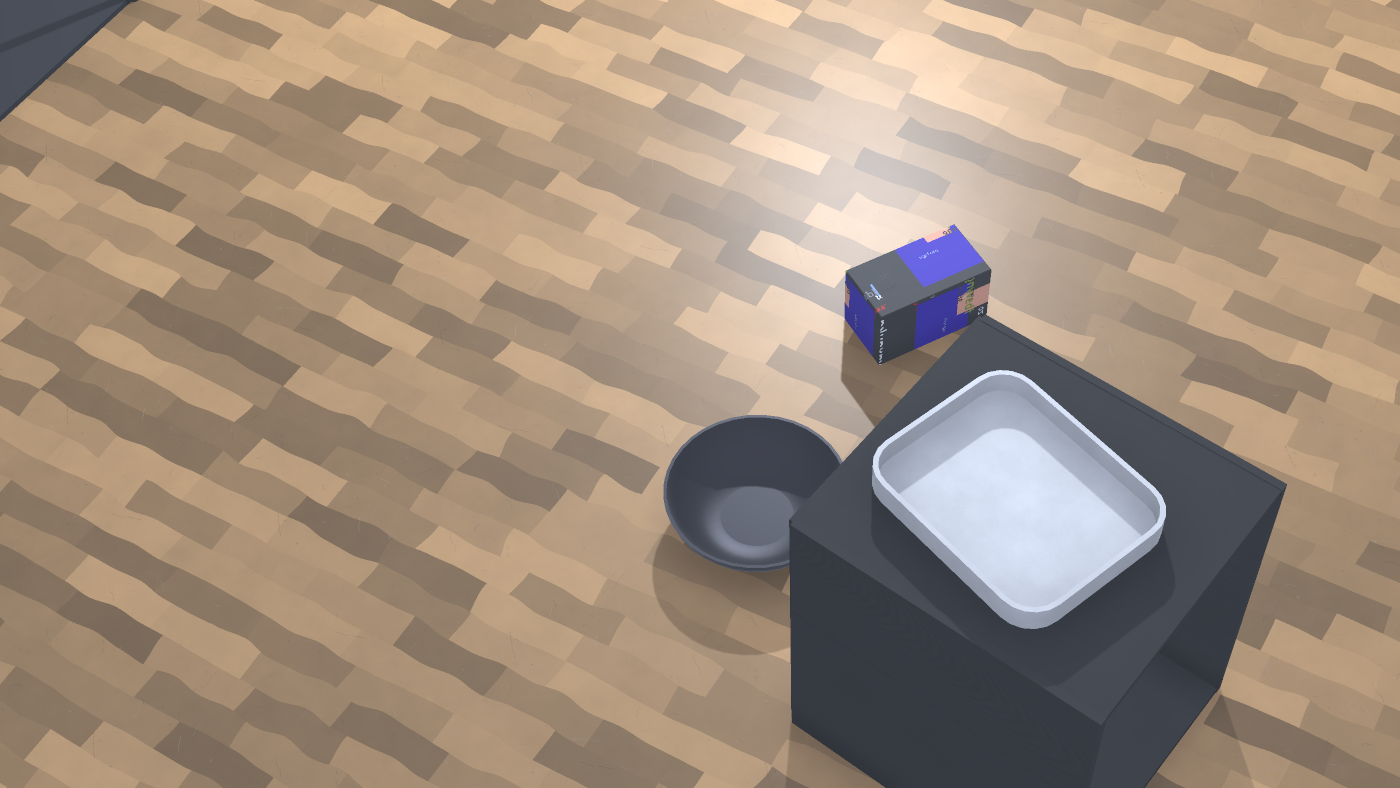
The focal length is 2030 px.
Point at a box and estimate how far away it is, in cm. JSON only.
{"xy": [916, 294], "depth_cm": 194.0}
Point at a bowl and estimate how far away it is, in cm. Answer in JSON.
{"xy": [745, 488], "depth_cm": 189.6}
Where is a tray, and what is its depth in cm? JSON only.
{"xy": [1018, 498], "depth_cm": 150.9}
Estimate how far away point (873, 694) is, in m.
1.604
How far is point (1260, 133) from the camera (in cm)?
215.2
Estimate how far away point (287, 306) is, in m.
2.061
